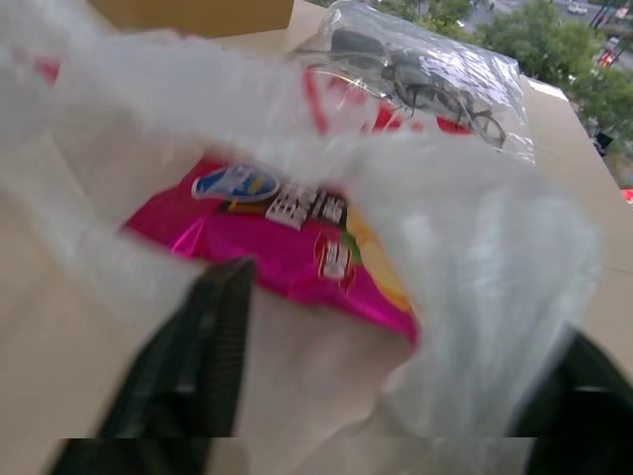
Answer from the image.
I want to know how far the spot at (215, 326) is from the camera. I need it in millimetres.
71

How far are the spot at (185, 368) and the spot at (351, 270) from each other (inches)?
3.8

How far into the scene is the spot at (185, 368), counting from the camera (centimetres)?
6.3

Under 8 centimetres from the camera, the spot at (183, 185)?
no

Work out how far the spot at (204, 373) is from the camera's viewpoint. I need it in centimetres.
6.5

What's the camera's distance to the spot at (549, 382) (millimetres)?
64

